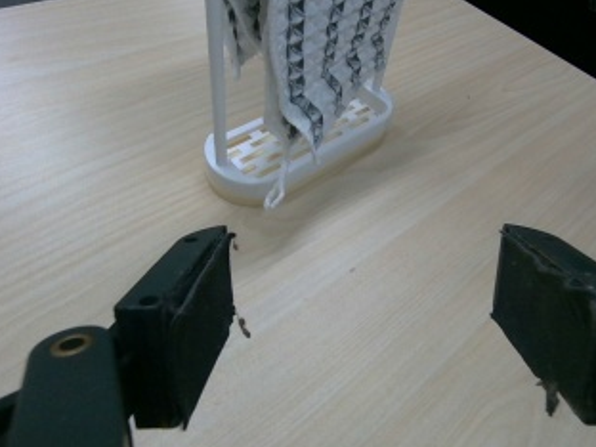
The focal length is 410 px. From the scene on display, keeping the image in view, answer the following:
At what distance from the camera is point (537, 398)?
9.07 inches

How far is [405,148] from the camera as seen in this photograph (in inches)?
13.62

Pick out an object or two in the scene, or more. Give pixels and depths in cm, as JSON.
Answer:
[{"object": "cloth", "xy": [314, 58], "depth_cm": 22.6}]

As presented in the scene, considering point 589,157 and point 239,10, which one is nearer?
point 239,10

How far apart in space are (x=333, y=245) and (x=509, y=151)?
0.201 metres

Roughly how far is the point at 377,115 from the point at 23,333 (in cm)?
28.3

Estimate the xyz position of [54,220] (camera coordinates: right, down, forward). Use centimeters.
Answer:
(-15.2, -0.2, 27.1)

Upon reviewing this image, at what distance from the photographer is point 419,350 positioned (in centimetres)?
24.0

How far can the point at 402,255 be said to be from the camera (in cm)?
28.1

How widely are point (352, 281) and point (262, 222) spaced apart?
73 mm

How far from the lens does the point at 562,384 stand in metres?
0.072

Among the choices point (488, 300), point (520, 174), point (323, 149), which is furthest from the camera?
point (520, 174)

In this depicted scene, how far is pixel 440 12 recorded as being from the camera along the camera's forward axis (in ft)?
1.621

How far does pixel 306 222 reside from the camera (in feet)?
0.950

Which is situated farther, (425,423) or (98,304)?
(98,304)

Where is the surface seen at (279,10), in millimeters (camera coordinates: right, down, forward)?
(-8, -97, 188)

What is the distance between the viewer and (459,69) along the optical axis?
0.424 metres

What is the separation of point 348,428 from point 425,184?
7.57 inches
